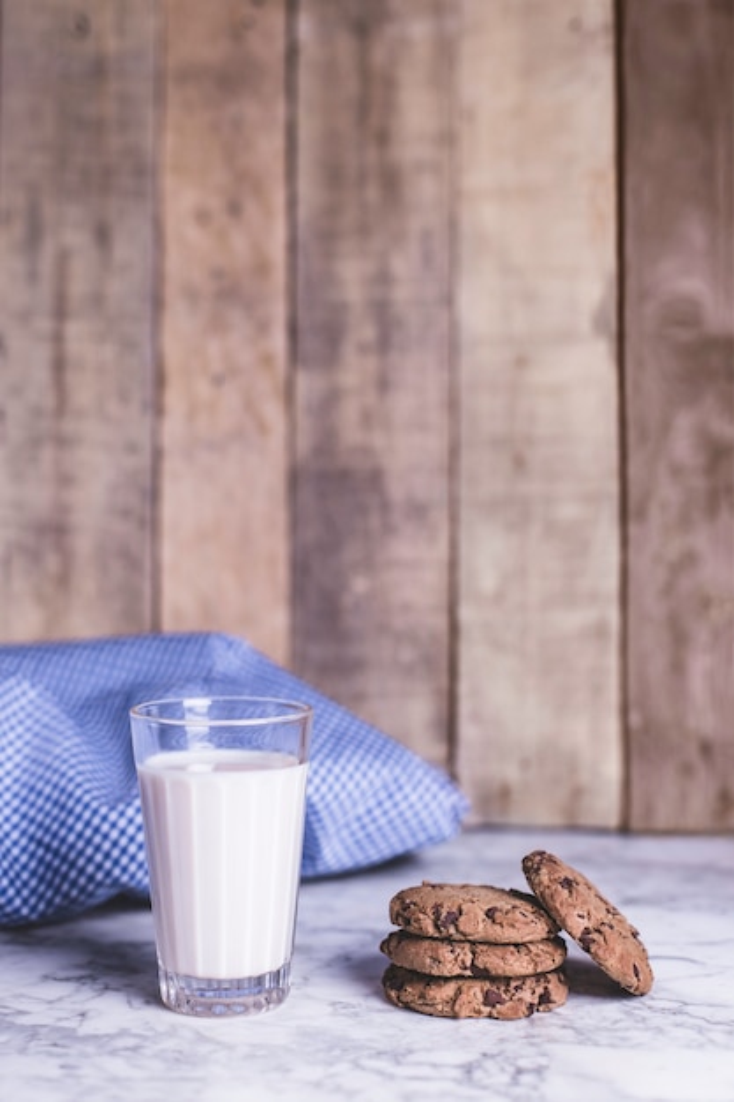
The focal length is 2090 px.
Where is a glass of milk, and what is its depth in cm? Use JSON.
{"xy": [222, 845], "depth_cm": 80.2}
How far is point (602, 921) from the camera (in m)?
0.807
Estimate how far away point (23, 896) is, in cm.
94.6
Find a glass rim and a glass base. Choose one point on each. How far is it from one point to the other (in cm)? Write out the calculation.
Glass rim: pixel (254, 720), depth ≈ 81.9 cm
Glass base: pixel (224, 993), depth ≈ 81.1 cm
Difference across the image ≈ 10.6 cm
Depth difference = 81.9 − 81.1 = 0.8 cm
Total distance = √(difference across the image² + depth difference²) = √(10.6² + 0.8²) = 10.6 cm
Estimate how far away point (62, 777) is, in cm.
96.1
